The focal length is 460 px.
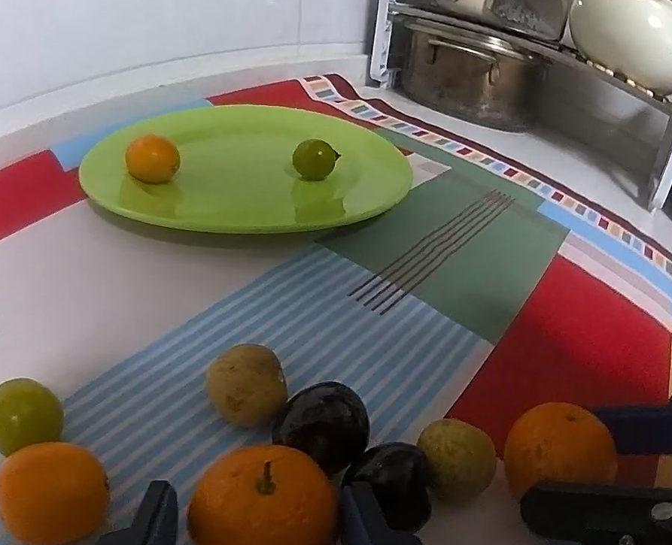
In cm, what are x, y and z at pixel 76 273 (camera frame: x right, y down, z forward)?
(-12.5, -0.4, 20.1)

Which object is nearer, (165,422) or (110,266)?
(165,422)

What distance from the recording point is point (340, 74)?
0.542m

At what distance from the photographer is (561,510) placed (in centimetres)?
10.8

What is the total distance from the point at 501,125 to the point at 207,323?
1.557 feet

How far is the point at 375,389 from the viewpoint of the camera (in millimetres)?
169

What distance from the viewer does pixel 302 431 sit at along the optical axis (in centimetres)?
12.3

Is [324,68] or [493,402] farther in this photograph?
[324,68]

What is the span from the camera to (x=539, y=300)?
0.239 metres

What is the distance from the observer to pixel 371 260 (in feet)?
0.784

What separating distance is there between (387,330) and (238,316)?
64 millimetres

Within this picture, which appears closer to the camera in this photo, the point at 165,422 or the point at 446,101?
the point at 165,422

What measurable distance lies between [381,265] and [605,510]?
162mm

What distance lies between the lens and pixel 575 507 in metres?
0.104

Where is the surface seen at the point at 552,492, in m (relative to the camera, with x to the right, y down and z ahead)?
(0.064, 0.057, 0.110)

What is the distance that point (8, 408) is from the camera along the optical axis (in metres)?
0.111

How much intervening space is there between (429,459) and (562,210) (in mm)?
302

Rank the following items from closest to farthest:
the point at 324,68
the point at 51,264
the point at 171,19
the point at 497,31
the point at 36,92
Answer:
the point at 51,264, the point at 36,92, the point at 171,19, the point at 497,31, the point at 324,68

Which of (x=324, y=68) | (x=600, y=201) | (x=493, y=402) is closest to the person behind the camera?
(x=493, y=402)

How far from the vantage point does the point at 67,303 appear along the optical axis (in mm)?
183

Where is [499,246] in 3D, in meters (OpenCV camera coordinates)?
(0.102, -0.019, 0.277)

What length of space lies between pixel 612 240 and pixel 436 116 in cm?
26.1

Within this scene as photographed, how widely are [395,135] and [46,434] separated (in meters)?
0.382
